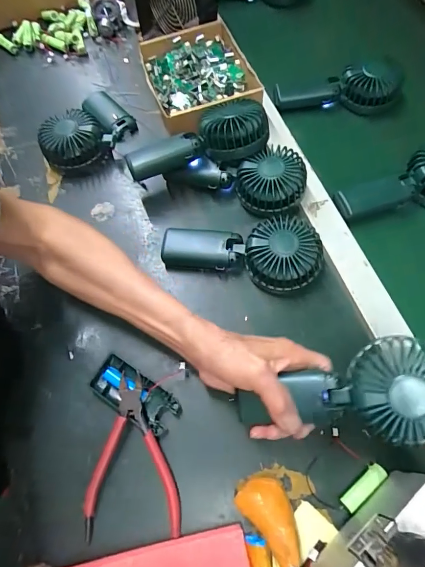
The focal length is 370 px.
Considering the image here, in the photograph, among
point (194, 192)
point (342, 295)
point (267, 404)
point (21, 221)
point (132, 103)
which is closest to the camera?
point (267, 404)

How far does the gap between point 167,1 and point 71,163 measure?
0.30m

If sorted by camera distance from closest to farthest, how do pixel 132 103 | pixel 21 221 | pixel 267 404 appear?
pixel 267 404 → pixel 21 221 → pixel 132 103

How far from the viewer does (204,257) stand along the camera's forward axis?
42.7 centimetres

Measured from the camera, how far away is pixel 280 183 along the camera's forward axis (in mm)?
442

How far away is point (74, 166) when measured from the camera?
0.49 meters

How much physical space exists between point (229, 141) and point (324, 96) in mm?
198

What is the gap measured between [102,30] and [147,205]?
1.127ft

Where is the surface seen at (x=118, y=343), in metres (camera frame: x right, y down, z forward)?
(-0.106, 0.067, 0.411)

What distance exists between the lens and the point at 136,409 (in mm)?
364

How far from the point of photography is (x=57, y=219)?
0.39m

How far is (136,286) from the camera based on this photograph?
361 millimetres

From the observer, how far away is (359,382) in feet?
0.99

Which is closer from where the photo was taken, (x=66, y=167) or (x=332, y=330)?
(x=332, y=330)

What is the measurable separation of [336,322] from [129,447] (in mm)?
263

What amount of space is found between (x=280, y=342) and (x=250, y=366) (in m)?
0.04

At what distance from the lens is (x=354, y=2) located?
89.0 centimetres

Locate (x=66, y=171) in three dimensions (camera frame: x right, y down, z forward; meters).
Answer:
(-0.204, -0.157, 0.508)

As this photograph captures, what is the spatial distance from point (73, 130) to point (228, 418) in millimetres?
461

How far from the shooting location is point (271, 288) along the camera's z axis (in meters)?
0.42

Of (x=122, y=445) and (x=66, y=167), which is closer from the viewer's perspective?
(x=122, y=445)

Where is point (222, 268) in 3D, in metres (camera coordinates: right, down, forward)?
(0.012, -0.018, 0.426)

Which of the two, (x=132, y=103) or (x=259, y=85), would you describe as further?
(x=132, y=103)
